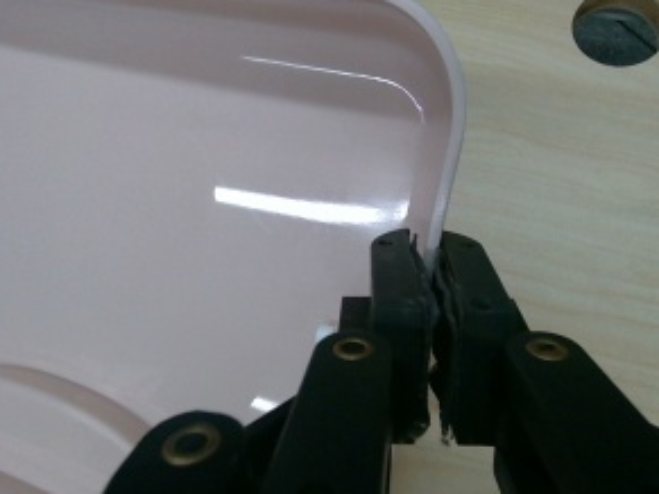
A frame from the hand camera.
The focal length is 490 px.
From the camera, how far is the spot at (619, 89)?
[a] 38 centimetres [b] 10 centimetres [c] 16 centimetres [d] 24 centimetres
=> d
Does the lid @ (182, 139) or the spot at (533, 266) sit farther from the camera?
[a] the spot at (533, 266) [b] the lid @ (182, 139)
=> a
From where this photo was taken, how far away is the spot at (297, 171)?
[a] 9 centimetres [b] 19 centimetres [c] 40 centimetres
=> b
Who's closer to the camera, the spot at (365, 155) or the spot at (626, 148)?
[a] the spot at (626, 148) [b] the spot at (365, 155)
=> b
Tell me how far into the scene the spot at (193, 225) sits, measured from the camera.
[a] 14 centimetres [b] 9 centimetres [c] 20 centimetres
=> c
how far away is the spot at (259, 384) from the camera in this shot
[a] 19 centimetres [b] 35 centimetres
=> a
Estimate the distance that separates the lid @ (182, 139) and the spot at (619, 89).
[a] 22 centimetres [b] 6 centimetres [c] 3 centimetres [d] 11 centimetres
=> a
